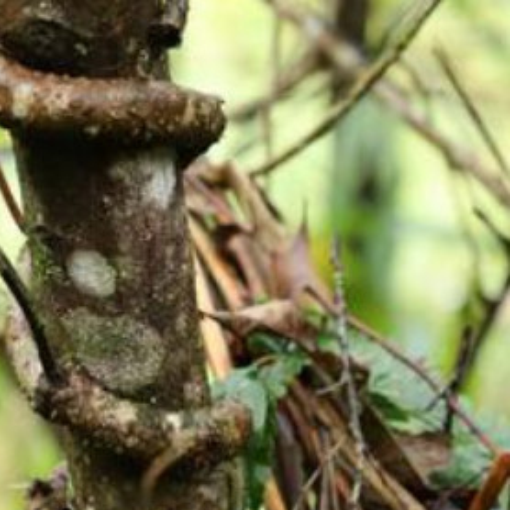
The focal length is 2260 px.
What would a ruler say the light lichen spot seen at [116, 349] is, lengthwise in mm? Say it as you would aloud. Forty-five millimetres.
distance from the thin twig seen at [356, 443] to the light lichen spot seen at [116, 349] in mm? Say it as you would aloud. One hundred sixty-six millimetres.
